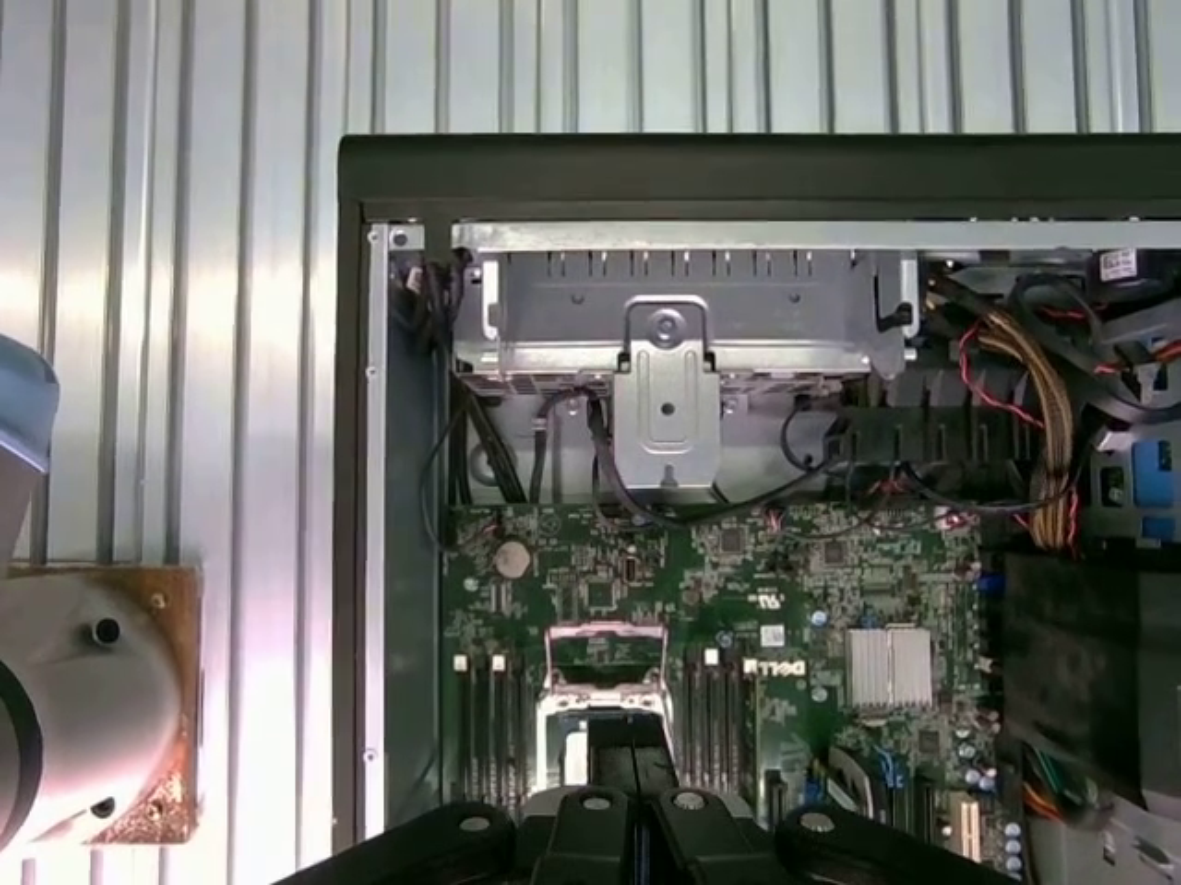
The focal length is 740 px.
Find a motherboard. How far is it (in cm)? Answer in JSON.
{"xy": [798, 644], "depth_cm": 41.0}
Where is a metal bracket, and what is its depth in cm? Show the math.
Pixel: (667, 397)
Opposite edges: (667, 299), (667, 489)
Size in the image = 489 − 299 = 190 px
True size ≈ 8.7 cm
Distance = focal length × true size / size in the image = 740 × 8.7 / 190 = 33.9 cm
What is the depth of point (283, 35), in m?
0.452
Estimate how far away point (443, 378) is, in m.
0.422
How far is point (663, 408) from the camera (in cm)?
33.4
